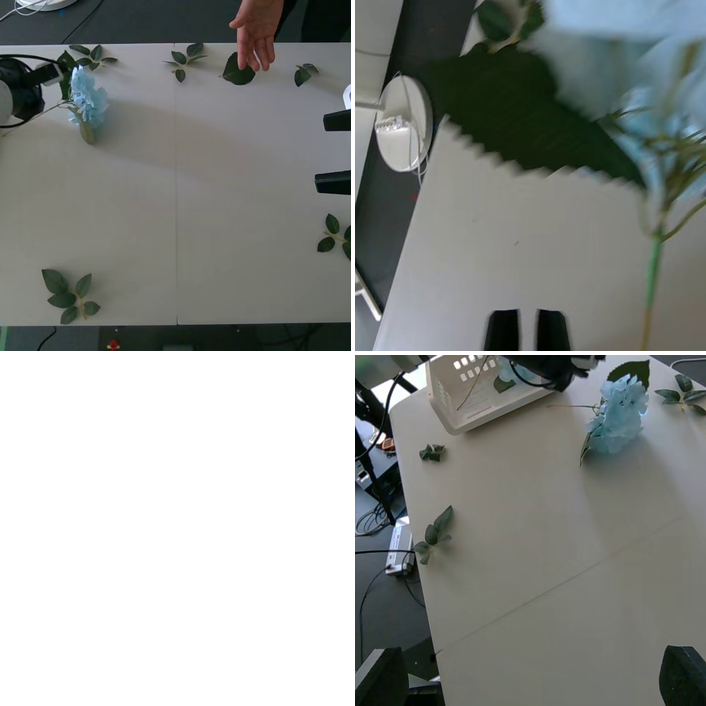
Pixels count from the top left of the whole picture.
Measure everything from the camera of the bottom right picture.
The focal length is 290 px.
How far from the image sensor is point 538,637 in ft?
1.510

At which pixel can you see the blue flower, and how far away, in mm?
(617, 419), 527 mm

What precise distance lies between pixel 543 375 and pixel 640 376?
197mm

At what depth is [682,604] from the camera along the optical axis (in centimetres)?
42.3

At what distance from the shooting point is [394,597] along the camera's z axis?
5.155 feet

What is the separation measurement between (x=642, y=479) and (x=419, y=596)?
53.16 inches

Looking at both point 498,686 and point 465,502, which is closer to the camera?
point 498,686

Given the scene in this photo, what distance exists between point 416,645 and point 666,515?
52.21 inches

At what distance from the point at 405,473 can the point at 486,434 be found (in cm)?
24.8

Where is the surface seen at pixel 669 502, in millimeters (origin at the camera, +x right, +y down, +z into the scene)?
(244, -50, 504)

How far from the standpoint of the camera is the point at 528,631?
46.8cm

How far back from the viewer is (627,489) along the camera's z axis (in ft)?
1.777

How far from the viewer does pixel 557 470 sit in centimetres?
61.4

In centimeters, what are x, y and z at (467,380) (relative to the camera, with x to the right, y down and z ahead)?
(-20.2, -47.9, 88.3)

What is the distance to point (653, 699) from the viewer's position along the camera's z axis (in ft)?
1.251

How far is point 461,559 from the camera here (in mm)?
575

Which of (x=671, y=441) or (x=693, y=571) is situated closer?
(x=693, y=571)

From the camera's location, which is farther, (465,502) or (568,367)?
(465,502)
